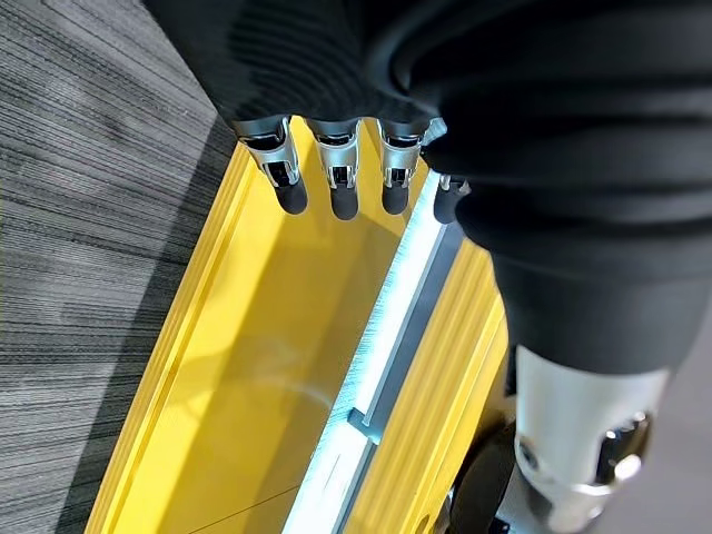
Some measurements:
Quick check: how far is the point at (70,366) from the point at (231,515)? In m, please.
It comes to 0.388 metres.
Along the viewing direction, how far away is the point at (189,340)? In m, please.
Roughly 0.448 metres from the viewpoint.
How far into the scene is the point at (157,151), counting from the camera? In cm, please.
It's roughly 54.3 centimetres from the lens.
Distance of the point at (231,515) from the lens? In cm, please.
Somewhere near 65.7 centimetres.
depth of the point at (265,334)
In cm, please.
Approximately 57.0 centimetres.
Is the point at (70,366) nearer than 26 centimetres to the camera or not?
No.
